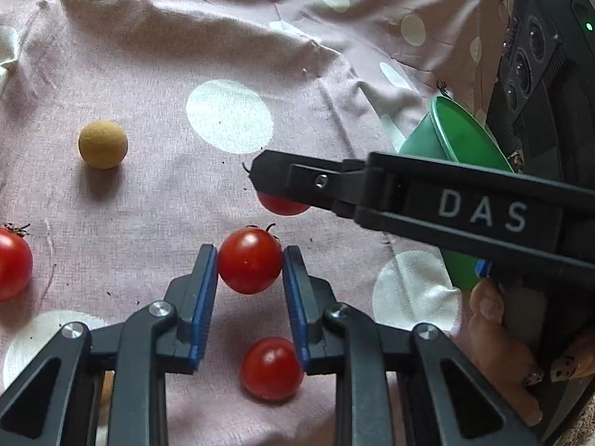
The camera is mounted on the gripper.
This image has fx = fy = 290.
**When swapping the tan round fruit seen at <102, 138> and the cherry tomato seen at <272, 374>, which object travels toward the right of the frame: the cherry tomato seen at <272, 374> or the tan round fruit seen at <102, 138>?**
the tan round fruit

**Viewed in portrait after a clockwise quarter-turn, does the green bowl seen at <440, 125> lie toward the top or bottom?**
bottom

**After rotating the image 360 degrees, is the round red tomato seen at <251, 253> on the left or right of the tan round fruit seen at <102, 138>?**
right

